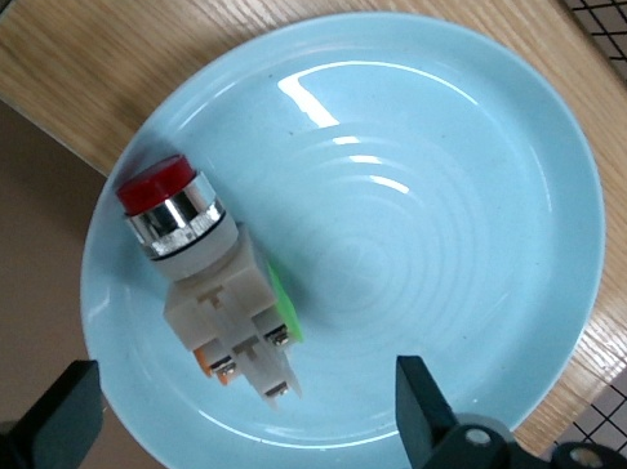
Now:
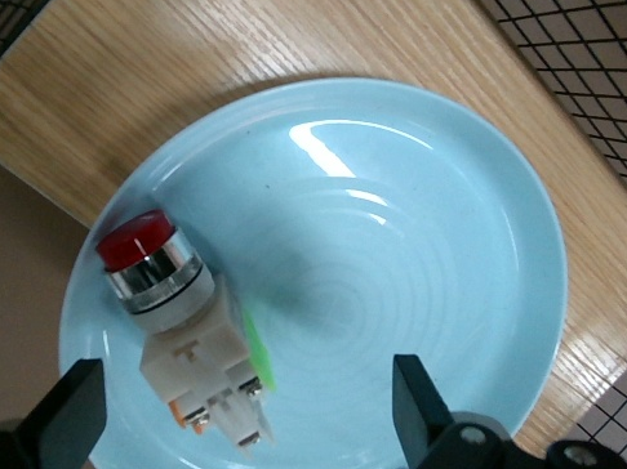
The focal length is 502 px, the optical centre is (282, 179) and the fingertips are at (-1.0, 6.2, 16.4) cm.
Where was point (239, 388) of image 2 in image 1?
[265, 336]
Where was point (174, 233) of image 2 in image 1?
[196, 177]
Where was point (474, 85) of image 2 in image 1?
[505, 26]
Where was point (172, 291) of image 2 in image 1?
[195, 236]
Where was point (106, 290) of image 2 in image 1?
[126, 237]
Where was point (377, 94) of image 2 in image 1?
[406, 32]
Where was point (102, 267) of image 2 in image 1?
[122, 212]
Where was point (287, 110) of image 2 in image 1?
[310, 50]
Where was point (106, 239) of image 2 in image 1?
[126, 184]
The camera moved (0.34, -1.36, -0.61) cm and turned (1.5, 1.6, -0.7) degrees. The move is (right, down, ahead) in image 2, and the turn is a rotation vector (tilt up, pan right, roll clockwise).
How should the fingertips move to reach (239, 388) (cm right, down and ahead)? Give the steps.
In image 1: (265, 336)
Lens distortion: small
Without the rotation = (265, 336) rotated by (-1.5, -1.6, 0.7) degrees = (249, 350)
Disparity in y = 350 - 388 = -38 px
Pixels from centre = 350 - 179 = 171 px
Depth = (focal length · move down - pixels from centre · move ahead) / disparity = (502 · (-1.36) - 171 · (-0.61)) / (-38) = (-682.72 - (-104.31)) / (-38) = -578.41 / (-38) = 15.2 cm
Right of the camera = (x - centre x) · depth / focal length = (239 - 282) · 15.2 / 502 = -1.3 cm
Down from the camera = (y - centre y) · depth / focal length = (388 - 179) · 15.2 / 502 = 6.3 cm
Offset = (right, down, depth) - fingertips = (-1.3, 6.3, 15.2) - (-1.0, 6.2, 16.4) = (-0.3, 0.1, -1.2) cm
Between the fingers? yes
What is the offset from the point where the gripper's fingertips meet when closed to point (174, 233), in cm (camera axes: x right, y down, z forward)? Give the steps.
In image 1: (196, 177)
Lens distortion: small
Without the rotation = (196, 177) rotated by (-1.5, -1.6, 0.7) degrees = (181, 189)
Disparity in y = 189 - 233 = -44 px
Pixels from centre = 189 - 179 = 10 px
Depth = (focal length · move down - pixels from centre · move ahead) / disparity = (502 · (-1.36) - 10 · (-0.61)) / (-44) = (-682.72 - (-6.1)) / (-44) = -676.62 / (-44) = 15.4 cm
Right of the camera = (x - centre x) · depth / focal length = (174 - 282) · 15.4 / 502 = -3.3 cm
Down from the camera = (y - centre y) · depth / focal length = (233 - 179) · 15.4 / 502 = 1.7 cm
Offset = (right, down, depth) - fingertips = (-3.3, 1.7, 15.4) - (-1.0, 6.2, 16.4) = (-2.3, -4.5, -1.0) cm
Between the fingers? no
